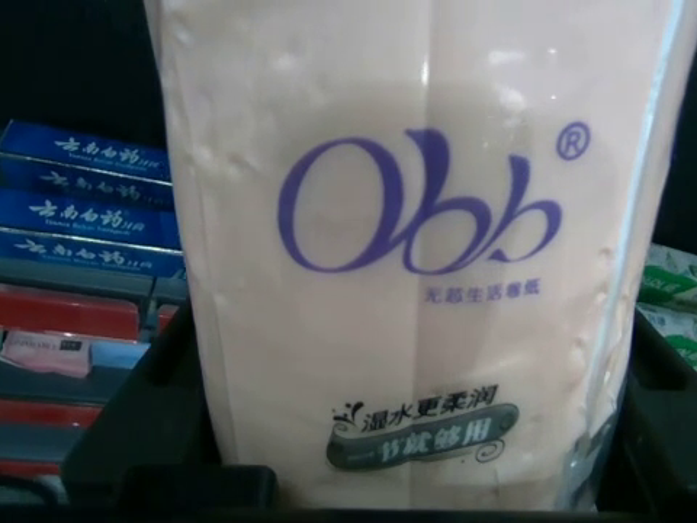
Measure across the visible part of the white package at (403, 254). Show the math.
Real size ≈ 6.7 cm
Endpoints: (186, 254), (645, 254)
Size in the image = 645 - 186 = 459 px
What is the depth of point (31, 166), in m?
0.35
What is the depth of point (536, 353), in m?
0.07
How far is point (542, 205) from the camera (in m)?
0.06
